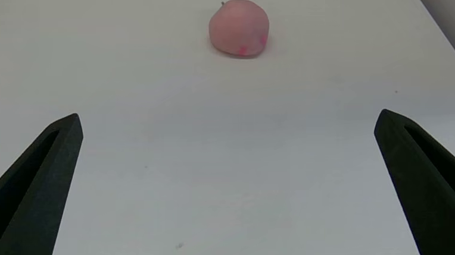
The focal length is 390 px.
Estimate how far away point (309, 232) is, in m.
0.272
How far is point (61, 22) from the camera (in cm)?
46.3
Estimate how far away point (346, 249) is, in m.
0.263
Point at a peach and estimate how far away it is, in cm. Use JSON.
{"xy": [239, 27], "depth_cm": 39.6}
